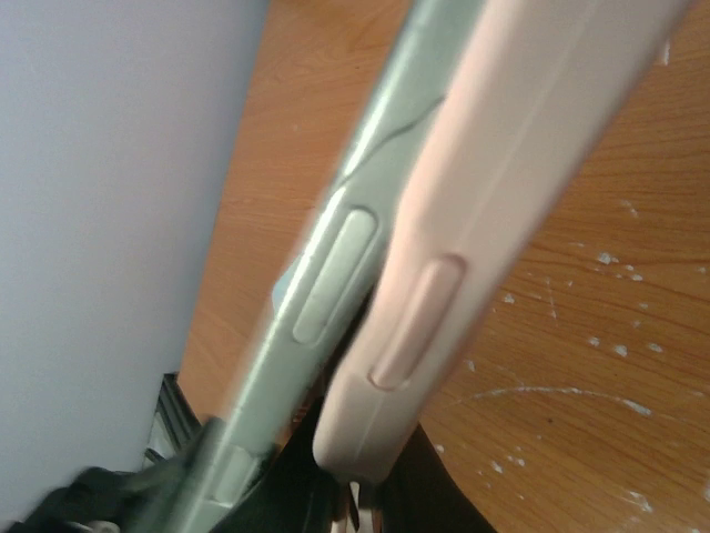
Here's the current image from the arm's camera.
Which sits further from the lens, the spot at (67, 359) or the spot at (699, 408)? -> the spot at (67, 359)
What's the camera depth reading for the spot at (139, 72) (cm)? A rough figure will do. -> about 67 cm
Need to know the nearer one: the spot at (93, 410) or the spot at (622, 156). -> the spot at (622, 156)
What's the depth to the spot at (78, 42) (cm)? A rough figure will do. -> about 62 cm
Estimate the real-world distance between the spot at (320, 466) and the spot at (139, 72). In cm, please. A rough figure will do. -> about 77 cm
